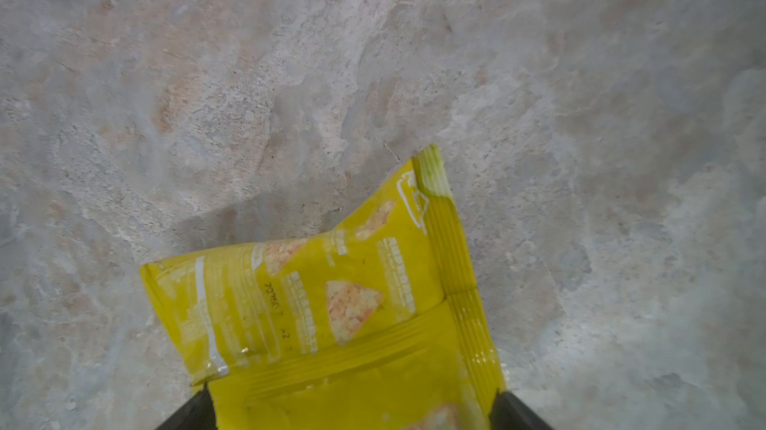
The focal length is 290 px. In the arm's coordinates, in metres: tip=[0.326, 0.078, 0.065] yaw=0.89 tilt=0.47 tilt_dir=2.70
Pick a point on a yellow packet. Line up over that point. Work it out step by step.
Yellow packet: at (331, 335)
Where the gripper would land: (364, 348)
Error right in the image ≈ -0.009 m
Error up in the image ≈ 0.019 m
Image right, in the arm's axes = (cos(yaw), sin(yaw)) = (cos(0.89), sin(0.89)) = (0.629, 0.777)
Image up, in the arm's axes = (-sin(yaw), cos(yaw)) = (-0.777, 0.629)
Move = error right × image right + error up × image up = -0.009 × (0.629, 0.777) + 0.019 × (-0.777, 0.629) = (-0.020, 0.005) m
Target = tip + move = (0.326, 0.078) + (-0.020, 0.005) = (0.306, 0.083) m
Length of the move = √((-0.020)² + 0.005²) = 0.021 m
Already lined up (within 0.02 m)? 0.021 ≥ 0.02, so no
